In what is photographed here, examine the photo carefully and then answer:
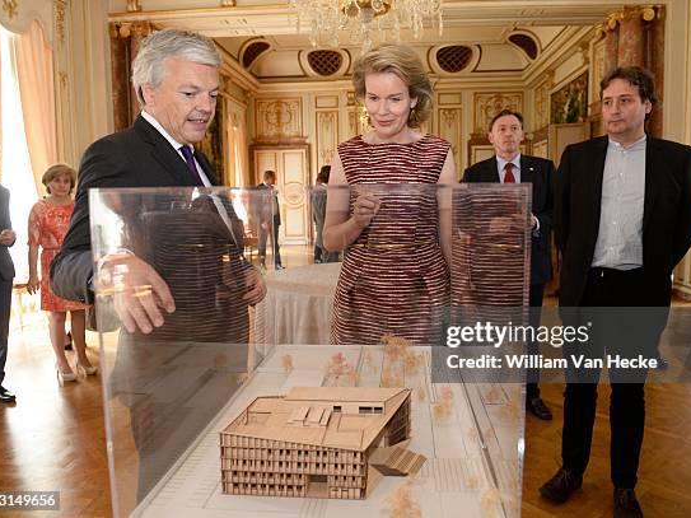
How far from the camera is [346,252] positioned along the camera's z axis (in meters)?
1.02

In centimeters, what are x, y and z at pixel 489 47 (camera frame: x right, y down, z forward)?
(362, -532, 1487)

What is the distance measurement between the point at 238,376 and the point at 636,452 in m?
2.06

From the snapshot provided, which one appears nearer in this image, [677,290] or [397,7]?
[397,7]

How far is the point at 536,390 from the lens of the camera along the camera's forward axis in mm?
3732

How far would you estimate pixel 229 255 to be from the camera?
0.98 meters

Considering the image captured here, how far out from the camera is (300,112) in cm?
1599

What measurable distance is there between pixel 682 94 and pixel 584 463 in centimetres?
718

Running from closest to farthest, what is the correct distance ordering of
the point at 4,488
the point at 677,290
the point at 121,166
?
the point at 121,166 → the point at 4,488 → the point at 677,290

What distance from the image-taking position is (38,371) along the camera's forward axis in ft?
16.7

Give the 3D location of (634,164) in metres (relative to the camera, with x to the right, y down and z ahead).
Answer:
(1.19, -0.39, 2.41)

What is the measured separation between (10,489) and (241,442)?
103 inches

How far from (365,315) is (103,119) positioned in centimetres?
845

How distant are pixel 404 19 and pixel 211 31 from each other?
383 cm

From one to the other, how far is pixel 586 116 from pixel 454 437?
36.1ft

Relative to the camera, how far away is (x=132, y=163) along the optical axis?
49.2 inches

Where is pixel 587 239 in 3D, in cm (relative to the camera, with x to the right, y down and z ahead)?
(100, -8, 243)

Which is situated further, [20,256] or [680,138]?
[680,138]

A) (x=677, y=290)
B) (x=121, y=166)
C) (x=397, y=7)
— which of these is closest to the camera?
(x=121, y=166)

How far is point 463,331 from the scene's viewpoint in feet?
3.19

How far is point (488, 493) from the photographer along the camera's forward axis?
882 millimetres

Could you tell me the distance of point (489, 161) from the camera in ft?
11.9

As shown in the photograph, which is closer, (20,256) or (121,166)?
(121,166)
